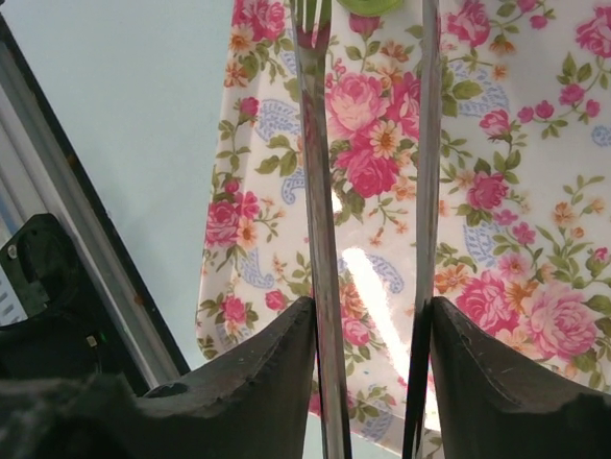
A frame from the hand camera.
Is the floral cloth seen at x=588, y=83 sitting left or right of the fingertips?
right

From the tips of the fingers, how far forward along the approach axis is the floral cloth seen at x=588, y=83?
8.5 centimeters

